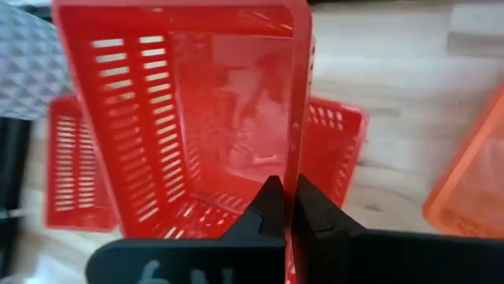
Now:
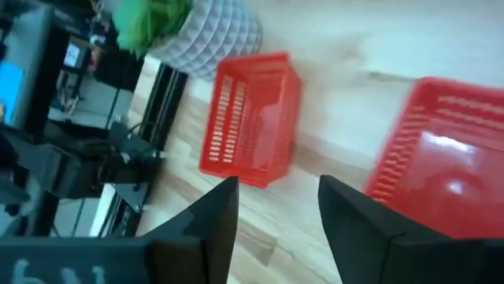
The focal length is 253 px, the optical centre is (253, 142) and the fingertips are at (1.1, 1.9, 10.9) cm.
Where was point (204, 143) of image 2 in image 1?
[48, 194]
